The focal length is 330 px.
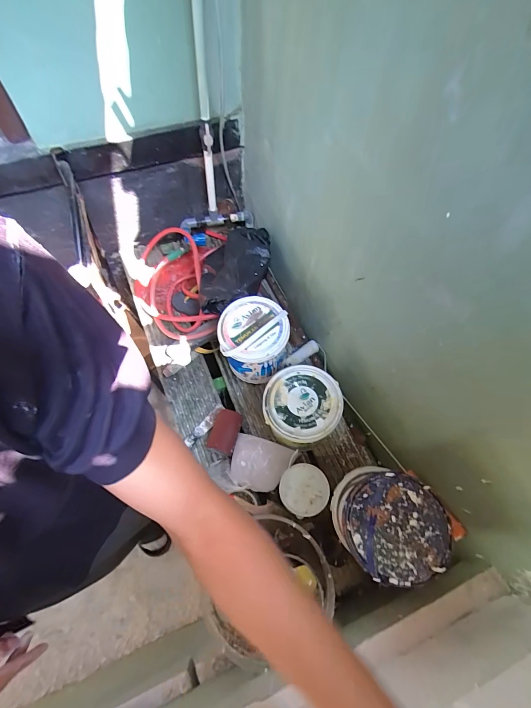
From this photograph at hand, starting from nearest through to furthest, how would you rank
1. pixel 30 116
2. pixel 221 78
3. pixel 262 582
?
pixel 262 582, pixel 30 116, pixel 221 78

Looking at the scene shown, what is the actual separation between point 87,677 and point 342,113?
181.5 cm

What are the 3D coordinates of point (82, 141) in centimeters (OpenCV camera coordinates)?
(-43.6, -50.4, 78.2)

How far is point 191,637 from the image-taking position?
3.621ft

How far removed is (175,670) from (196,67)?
1.358 m

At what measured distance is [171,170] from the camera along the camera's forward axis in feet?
3.117

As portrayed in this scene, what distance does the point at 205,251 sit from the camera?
1122 millimetres

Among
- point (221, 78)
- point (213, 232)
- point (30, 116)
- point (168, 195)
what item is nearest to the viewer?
point (30, 116)

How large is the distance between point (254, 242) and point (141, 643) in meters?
1.415

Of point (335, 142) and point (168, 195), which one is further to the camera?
point (168, 195)

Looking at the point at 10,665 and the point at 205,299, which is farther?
the point at 205,299

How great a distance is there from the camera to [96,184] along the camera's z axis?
875 mm

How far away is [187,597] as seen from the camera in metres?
1.178

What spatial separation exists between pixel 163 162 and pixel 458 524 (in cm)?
111.1

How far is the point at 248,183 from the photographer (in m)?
1.061

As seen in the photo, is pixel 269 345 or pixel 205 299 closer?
pixel 269 345

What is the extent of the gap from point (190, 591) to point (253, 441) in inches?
30.94

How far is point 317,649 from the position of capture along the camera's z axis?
0.245m

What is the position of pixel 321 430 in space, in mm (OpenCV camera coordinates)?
(122, 170, 719)

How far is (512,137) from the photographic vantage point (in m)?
0.339

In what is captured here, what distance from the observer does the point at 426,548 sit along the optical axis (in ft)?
1.551

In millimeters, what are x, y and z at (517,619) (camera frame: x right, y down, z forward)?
(373, 393, 483)

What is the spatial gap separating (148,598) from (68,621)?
0.283 metres
